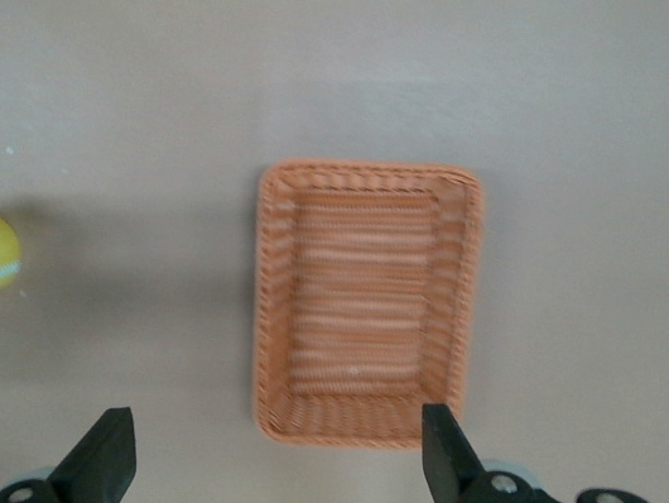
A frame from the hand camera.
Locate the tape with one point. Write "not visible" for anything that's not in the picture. not visible
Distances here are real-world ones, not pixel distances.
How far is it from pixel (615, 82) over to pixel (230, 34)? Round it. About 17 in.
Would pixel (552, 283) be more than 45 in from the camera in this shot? No
